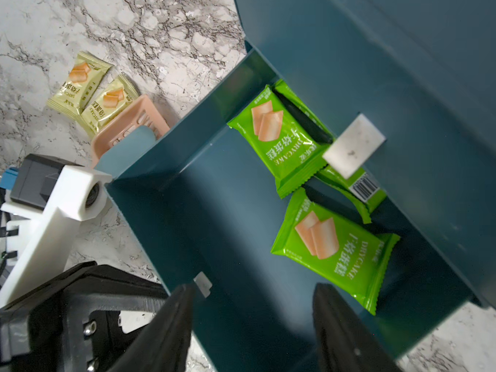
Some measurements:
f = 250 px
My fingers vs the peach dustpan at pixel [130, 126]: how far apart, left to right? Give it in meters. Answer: 0.161 to the left
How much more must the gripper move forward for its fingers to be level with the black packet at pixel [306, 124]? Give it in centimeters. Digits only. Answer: 14.0
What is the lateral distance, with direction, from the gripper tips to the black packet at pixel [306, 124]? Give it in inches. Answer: 2.0 to the right
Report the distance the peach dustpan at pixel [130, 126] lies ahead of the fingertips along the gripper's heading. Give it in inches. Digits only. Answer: 9.9
